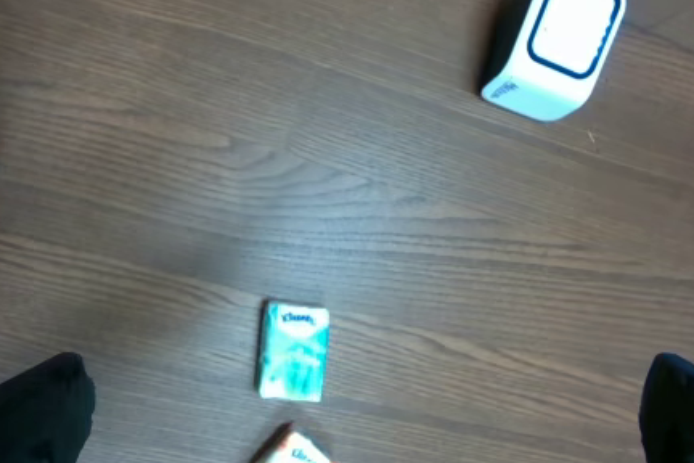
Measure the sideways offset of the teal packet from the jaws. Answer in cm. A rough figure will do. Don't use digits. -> four centimetres left
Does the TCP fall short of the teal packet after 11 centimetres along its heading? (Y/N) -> Y
